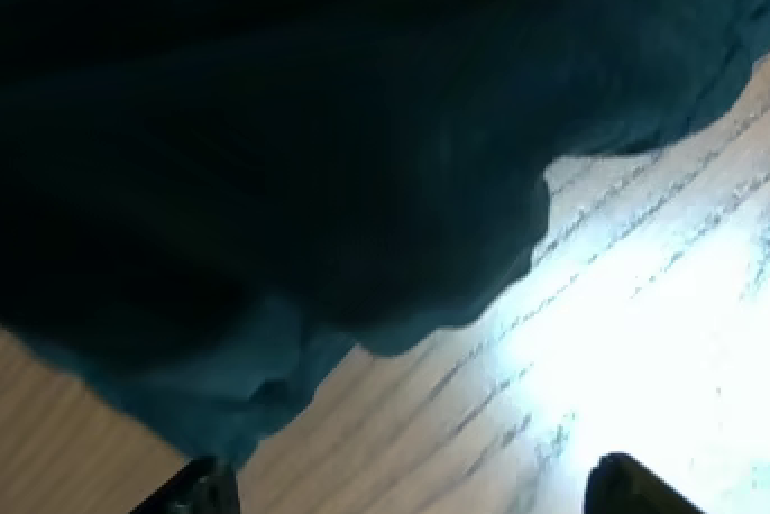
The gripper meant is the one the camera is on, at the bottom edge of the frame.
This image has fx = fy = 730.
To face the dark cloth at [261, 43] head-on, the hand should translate 3.0 cm left and 4.2 cm up.
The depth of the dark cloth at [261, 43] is 14.7 cm.
